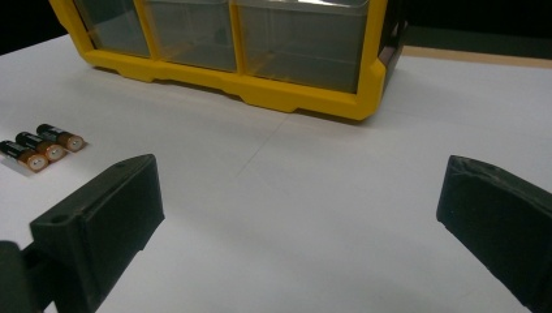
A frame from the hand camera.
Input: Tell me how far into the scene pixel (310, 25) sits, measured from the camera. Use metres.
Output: Depth: 0.226m.
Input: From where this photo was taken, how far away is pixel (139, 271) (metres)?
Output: It's about 0.156m away.
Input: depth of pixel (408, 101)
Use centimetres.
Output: 27.8cm from the camera.
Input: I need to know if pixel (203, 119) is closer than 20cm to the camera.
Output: nope
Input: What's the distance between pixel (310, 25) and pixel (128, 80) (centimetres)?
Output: Around 25.2cm.
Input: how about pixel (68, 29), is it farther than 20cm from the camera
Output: yep
